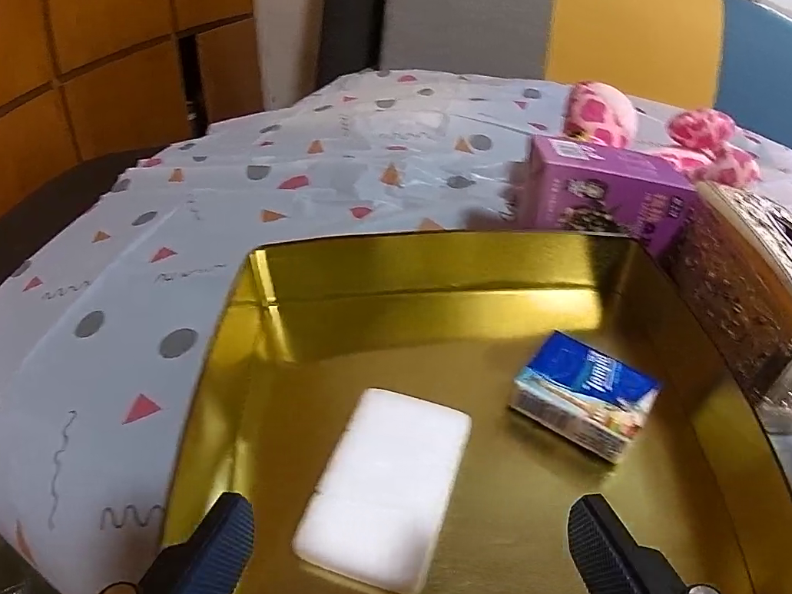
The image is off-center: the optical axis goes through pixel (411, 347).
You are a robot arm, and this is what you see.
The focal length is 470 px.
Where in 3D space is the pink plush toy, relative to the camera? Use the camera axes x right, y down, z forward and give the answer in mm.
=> (175, -227, 348)
